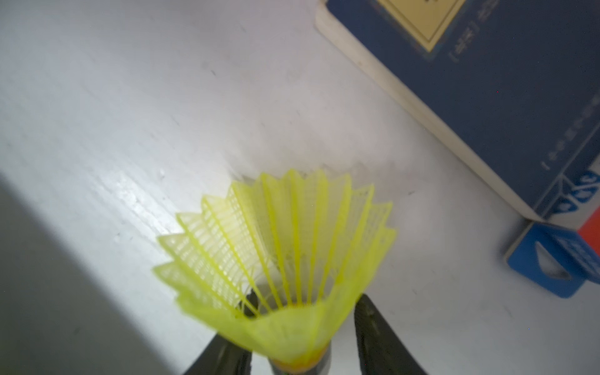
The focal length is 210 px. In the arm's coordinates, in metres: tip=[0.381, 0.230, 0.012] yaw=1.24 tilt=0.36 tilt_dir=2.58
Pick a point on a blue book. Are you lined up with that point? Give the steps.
Blue book: at (490, 68)
Going straight down, the gripper lands at: (301, 299)
Offset right in the picture ≈ 0.074 m
Offset up in the picture ≈ 0.096 m
Picture right, in the arm's axes = (cos(yaw), sin(yaw)) = (cos(1.24), sin(1.24)) = (0.325, 0.946)
Picture up, in the arm's axes = (-sin(yaw), cos(yaw)) = (-0.946, 0.325)
Move = offset right × picture right + offset up × picture up = 0.074 × (0.325, 0.946) + 0.096 × (-0.946, 0.325) = (-0.067, 0.101) m
Goal = tip + move = (0.381, 0.230) + (-0.067, 0.101) = (0.314, 0.331) m
Distance to move = √((-0.067)² + 0.101²) = 0.121 m
Lined up (within 0.02 m)? 0.121 ≥ 0.02, so no
